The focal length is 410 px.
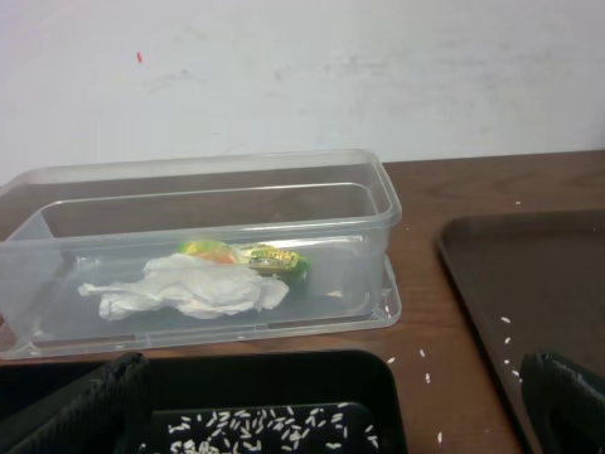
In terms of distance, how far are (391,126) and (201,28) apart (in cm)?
27.7

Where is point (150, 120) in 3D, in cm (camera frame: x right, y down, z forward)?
(-20.3, -14.4, 56.7)

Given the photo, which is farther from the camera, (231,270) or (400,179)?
(400,179)

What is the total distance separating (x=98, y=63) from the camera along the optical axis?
0.53 metres

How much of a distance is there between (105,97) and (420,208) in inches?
16.92

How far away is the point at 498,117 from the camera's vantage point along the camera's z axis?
22.32 inches

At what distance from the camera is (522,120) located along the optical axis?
56.9cm

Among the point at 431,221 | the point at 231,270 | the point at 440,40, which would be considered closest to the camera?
the point at 231,270

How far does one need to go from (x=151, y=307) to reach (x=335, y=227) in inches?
6.15

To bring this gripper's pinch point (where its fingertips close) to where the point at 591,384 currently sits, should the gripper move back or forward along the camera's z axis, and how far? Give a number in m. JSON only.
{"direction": "back", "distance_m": 0.026}

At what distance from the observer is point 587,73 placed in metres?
0.54

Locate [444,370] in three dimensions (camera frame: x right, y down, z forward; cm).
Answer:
(10.2, 10.3, 28.5)

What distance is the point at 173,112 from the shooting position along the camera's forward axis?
56.2 centimetres

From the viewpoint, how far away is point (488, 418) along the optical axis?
0.25m

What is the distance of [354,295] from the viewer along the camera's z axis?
339mm

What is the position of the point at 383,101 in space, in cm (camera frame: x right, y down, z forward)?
(11.2, -17.2, 55.6)

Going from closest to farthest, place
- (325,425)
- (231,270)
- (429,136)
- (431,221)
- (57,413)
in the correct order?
(57,413), (325,425), (231,270), (431,221), (429,136)

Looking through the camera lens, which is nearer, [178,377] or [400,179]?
[178,377]

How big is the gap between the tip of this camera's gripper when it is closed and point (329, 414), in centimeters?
18.9

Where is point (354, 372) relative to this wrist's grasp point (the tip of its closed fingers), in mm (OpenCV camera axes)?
(27, 58, 161)

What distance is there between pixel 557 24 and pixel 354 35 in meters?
0.27

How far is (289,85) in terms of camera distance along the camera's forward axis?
54.5 cm

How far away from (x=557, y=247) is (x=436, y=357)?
20.0 cm

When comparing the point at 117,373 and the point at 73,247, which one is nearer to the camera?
the point at 117,373

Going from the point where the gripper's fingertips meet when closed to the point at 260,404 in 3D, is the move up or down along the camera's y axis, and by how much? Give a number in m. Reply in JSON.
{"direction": "down", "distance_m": 0.083}

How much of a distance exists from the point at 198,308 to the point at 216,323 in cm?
2.0

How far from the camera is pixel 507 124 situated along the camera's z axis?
1.875ft
